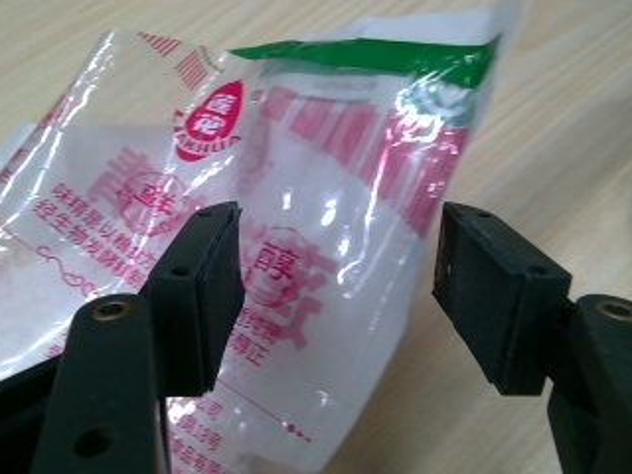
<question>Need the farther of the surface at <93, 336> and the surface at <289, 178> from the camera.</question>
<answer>The surface at <289, 178></answer>
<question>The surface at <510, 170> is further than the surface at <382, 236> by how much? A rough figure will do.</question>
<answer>49 mm</answer>
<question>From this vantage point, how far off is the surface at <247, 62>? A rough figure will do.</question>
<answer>136 mm</answer>
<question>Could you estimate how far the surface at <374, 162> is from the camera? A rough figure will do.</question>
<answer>101 mm</answer>
